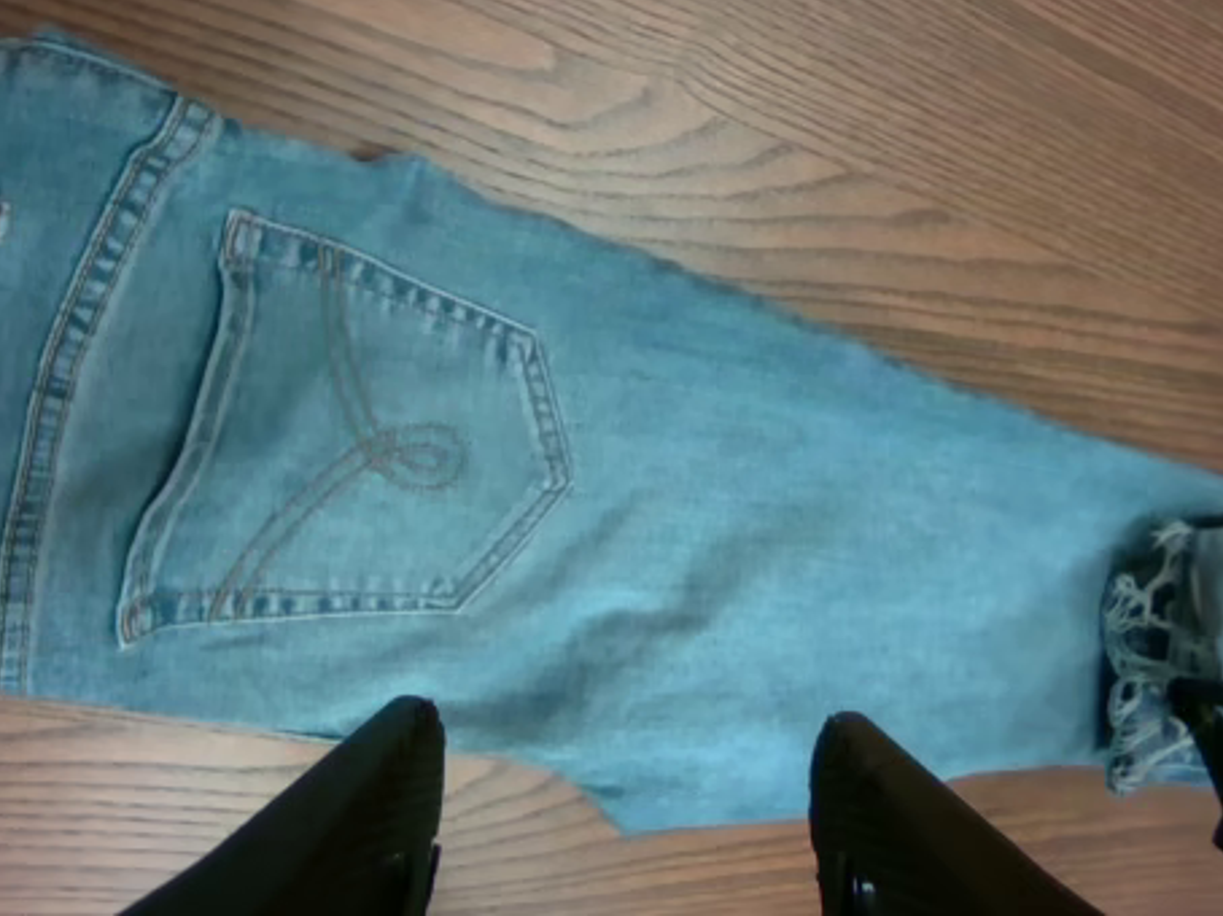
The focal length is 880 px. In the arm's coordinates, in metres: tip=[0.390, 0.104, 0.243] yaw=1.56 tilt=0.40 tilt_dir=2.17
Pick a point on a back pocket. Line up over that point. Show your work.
Back pocket: at (370, 475)
Going straight down, the gripper lands at: (414, 384)
Error right in the image ≈ -0.017 m
Error up in the image ≈ -0.031 m
Image right, in the arm's axes = (cos(yaw), sin(yaw)) = (cos(1.56), sin(1.56)) = (0.011, 1.000)
Image up, in the arm's axes = (-sin(yaw), cos(yaw)) = (-1.000, 0.011)
Move = error right · image right + error up · image up = -0.017 · (0.011, 1.000) + (-0.031) · (-1.000, 0.011) = (0.031, -0.017) m
Target = tip + move = (0.390, 0.104) + (0.031, -0.017) = (0.421, 0.087) m
Distance to move = √(0.031² + (-0.017)²) = 0.035 m
Already lined up (within 0.02 m)? 0.035 ≥ 0.02, so no
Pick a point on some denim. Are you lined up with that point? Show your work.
Denim: at (268, 443)
Going straight down, the gripper lands at: (414, 384)
Error right in the image ≈ -0.049 m
Error up in the image ≈ -0.016 m
Image right, in the arm's axes = (cos(yaw), sin(yaw)) = (cos(1.56), sin(1.56)) = (0.011, 1.000)
Image up, in the arm's axes = (-sin(yaw), cos(yaw)) = (-1.000, 0.011)
Move = error right · image right + error up · image up = -0.049 · (0.011, 1.000) + (-0.016) · (-1.000, 0.011) = (0.015, -0.049) m
Target = tip + move = (0.390, 0.104) + (0.015, -0.049) = (0.405, 0.055) m
Distance to move = √(0.015² + (-0.049)²) = 0.051 m
Lined up (within 0.02 m)? 0.051 ≥ 0.02, so no
